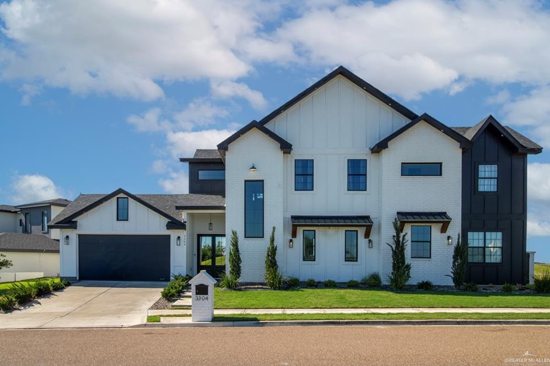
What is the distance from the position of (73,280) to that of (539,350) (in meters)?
19.3

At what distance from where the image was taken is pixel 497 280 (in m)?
20.2

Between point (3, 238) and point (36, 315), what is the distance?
52.9 ft

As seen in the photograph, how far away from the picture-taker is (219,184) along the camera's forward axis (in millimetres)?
25004

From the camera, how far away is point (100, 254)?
21.8 metres

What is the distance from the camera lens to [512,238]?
66.8 ft

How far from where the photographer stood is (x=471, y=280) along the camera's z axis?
66.6 feet

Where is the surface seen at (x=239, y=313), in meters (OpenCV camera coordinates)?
(-1.11, 4.06, 14.03)

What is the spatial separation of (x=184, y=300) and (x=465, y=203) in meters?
12.9

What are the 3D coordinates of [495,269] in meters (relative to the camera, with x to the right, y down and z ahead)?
(9.88, 3.87, 20.26)

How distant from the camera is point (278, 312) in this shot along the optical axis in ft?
46.3

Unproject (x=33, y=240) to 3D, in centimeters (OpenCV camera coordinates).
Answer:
(-1569, 370, 2921)

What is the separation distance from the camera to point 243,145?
20.2 metres

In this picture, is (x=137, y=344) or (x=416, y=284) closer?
(x=137, y=344)

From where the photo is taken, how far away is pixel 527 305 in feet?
49.6

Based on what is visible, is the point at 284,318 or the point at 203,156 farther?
the point at 203,156

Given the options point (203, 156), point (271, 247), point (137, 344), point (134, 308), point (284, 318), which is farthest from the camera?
point (203, 156)

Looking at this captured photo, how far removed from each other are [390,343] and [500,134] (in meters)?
13.5

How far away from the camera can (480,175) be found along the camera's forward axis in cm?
2052

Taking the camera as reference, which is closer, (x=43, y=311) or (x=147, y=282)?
(x=43, y=311)

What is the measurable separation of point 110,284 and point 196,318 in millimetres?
9266

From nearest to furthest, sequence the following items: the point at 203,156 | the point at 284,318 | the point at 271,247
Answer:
the point at 284,318 → the point at 271,247 → the point at 203,156

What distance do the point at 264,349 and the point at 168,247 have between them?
12.4 m
